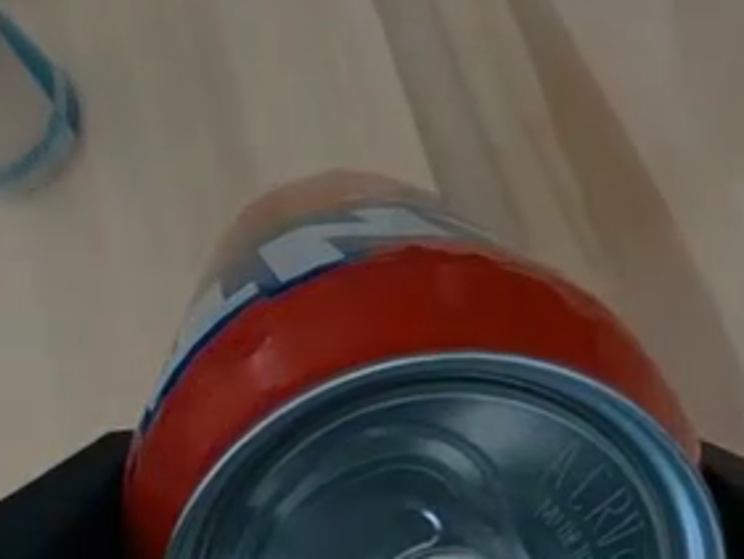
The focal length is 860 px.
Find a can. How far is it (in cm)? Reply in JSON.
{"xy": [427, 549], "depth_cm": 7.6}
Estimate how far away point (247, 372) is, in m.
0.08
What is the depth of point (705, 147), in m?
0.29
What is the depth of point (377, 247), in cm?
8.5
